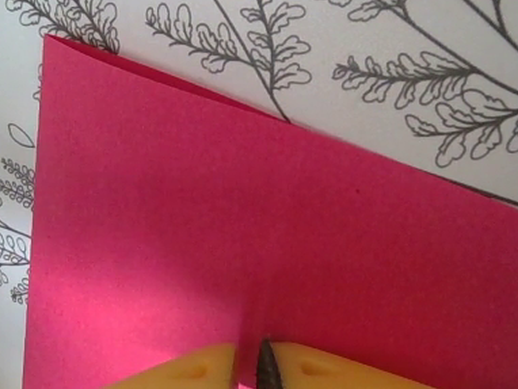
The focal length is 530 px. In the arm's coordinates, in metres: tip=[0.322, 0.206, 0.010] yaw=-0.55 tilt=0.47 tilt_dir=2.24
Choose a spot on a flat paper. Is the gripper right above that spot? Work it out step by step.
Flat paper: pixel (286, 232)
Spot straight below the gripper: (256, 365)
Gap right in the picture ≈ 0.006 m
Gap up in the picture ≈ 0.026 m
Picture right, in the arm's axes = (cos(yaw), sin(yaw)) = (cos(-0.55), sin(-0.55)) = (0.853, -0.523)
Picture up, in the arm's axes = (-sin(yaw), cos(yaw)) = (0.523, 0.853)
Move = gap right × picture right + gap up × picture up = 0.006 × (0.853, -0.523) + 0.026 × (0.523, 0.853) = (0.019, 0.019) m
New position = tip + move = (0.322, 0.206) + (0.019, 0.019) = (0.341, 0.225) m
Length of the move = √(0.019² + 0.019²) = 0.027 m
Lined up (within 0.02 m)? 0.027 ≥ 0.02, so no
